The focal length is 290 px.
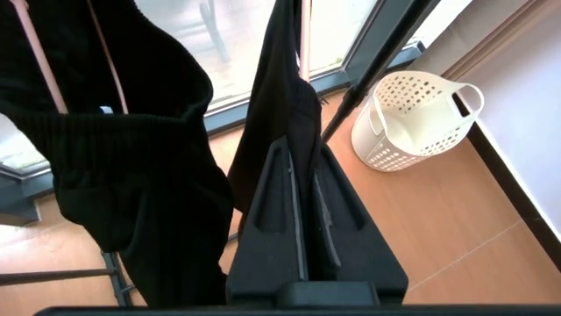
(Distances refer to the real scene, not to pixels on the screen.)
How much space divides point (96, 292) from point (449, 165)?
1.811m

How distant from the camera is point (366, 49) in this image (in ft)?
4.533

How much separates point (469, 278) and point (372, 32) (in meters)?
1.257

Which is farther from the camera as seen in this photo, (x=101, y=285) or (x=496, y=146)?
(x=496, y=146)

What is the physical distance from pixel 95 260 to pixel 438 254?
1549 millimetres

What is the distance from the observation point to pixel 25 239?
1151 millimetres

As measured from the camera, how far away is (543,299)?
4.374 ft

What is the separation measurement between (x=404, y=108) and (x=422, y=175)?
1.237 ft

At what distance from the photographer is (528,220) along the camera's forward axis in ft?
4.887

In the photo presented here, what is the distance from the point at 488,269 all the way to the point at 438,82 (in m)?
0.950

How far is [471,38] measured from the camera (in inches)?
45.11

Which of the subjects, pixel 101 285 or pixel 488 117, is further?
pixel 488 117

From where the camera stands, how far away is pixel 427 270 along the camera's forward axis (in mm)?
1351

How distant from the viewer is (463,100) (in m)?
1.331

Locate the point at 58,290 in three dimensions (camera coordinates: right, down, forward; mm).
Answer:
(-855, 519, 1099)

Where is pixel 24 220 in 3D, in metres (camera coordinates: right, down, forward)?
(-1.012, 0.255, 1.127)

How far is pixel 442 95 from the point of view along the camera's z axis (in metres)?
1.375

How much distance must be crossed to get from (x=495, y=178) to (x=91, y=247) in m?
2.056

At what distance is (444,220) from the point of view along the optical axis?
1.461 meters

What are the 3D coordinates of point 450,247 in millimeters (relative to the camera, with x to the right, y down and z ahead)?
(864, 454, 1409)
